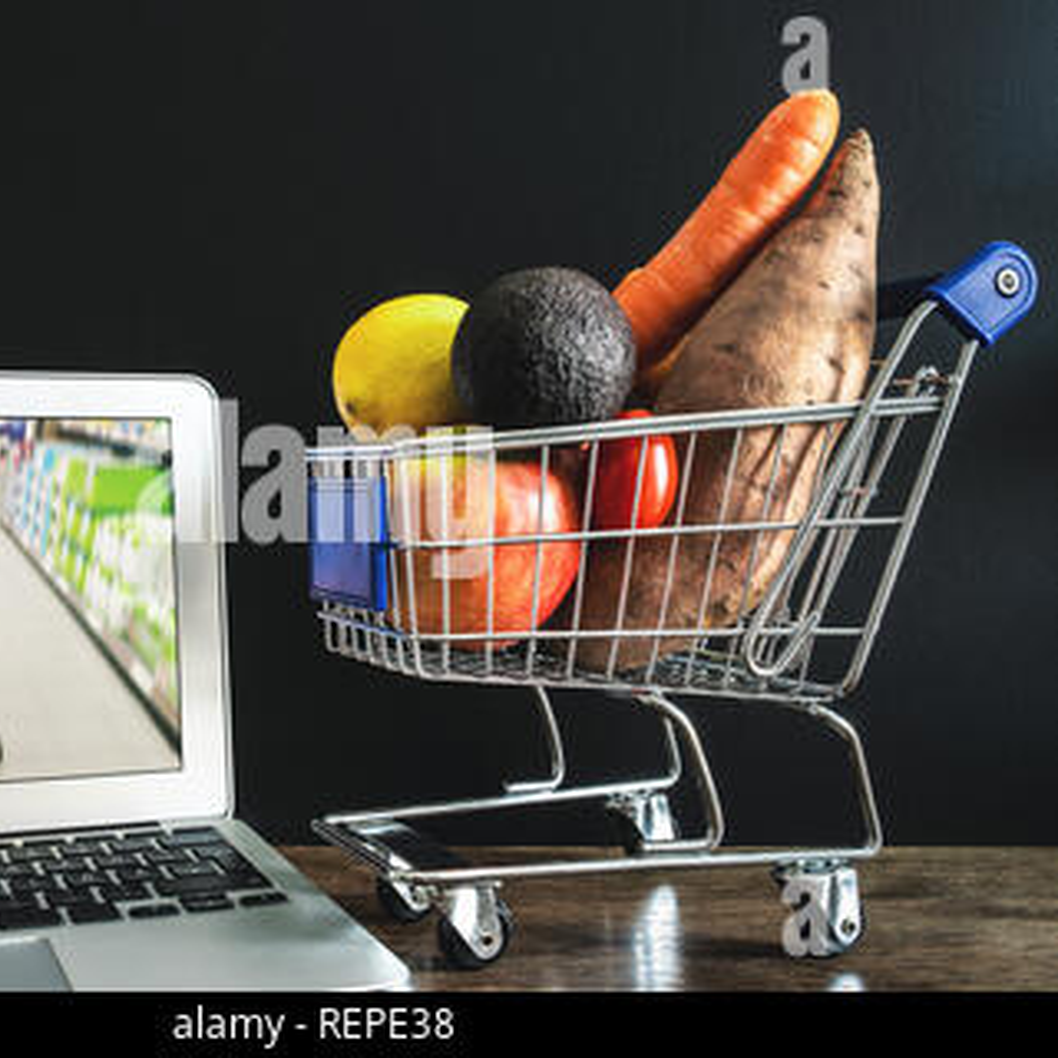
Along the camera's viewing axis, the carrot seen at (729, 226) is 843 millimeters out.
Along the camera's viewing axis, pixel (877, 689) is 1020 millimeters out.
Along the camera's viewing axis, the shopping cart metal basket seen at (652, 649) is 822 millimeters out.
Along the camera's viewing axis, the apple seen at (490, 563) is 785 millimeters out.
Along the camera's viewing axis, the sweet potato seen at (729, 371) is 809 millimeters out.
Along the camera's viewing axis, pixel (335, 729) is 1003 millimeters out.
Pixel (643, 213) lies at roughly 1013 millimeters from the camera.
